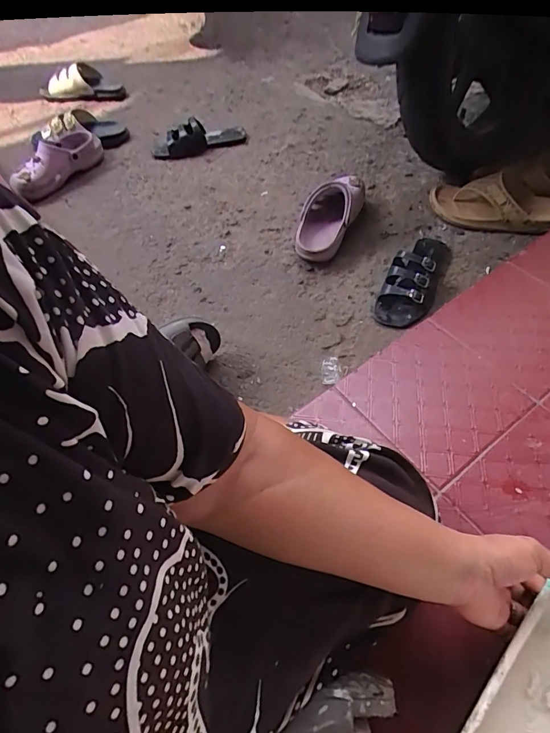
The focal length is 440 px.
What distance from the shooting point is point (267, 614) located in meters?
0.358

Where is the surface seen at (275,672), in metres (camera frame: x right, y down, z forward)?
(0.000, 0.242, 0.347)

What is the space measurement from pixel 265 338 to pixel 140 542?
54.5cm

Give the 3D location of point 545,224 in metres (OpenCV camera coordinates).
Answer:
(0.506, -0.266, 0.820)

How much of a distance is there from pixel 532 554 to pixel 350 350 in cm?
40.3

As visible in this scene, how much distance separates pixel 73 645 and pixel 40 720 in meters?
0.026

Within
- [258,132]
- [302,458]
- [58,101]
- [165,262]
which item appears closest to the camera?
[302,458]

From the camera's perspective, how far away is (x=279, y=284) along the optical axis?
31.64 inches

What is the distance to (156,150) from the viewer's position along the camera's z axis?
1.017 metres

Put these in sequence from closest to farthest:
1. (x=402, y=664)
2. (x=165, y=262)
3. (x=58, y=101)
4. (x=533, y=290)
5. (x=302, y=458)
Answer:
(x=302, y=458) → (x=402, y=664) → (x=533, y=290) → (x=165, y=262) → (x=58, y=101)

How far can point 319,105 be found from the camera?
1092 mm

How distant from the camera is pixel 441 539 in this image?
36.2 centimetres

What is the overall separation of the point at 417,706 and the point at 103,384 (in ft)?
1.407

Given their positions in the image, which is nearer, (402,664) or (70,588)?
(70,588)

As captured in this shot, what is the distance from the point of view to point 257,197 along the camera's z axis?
0.910 m

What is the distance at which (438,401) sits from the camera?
61.4cm

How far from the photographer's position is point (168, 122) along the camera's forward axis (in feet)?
3.467

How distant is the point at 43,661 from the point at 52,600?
22mm

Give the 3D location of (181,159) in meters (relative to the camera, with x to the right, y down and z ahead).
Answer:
(-0.212, -0.472, 1.000)

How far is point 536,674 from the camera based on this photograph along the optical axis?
1.296 feet

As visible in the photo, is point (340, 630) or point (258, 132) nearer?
point (340, 630)

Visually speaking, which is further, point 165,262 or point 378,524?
point 165,262

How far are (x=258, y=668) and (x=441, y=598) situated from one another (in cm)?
15.9
